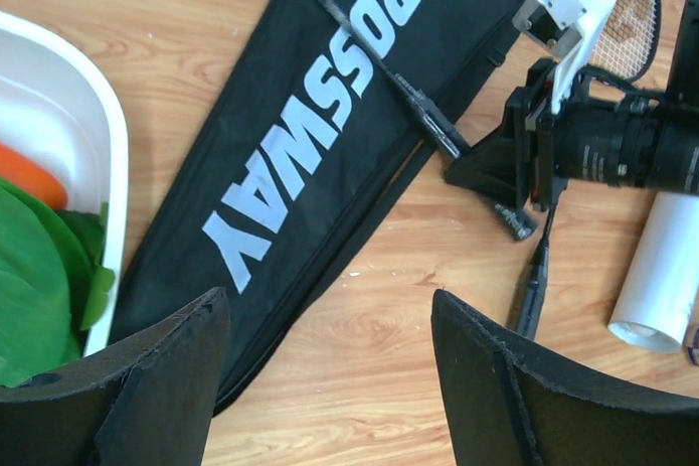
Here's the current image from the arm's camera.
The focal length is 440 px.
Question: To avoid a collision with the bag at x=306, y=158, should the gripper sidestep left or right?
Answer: right

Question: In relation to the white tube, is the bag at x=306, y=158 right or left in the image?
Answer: left

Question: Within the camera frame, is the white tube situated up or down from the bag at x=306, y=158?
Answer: down

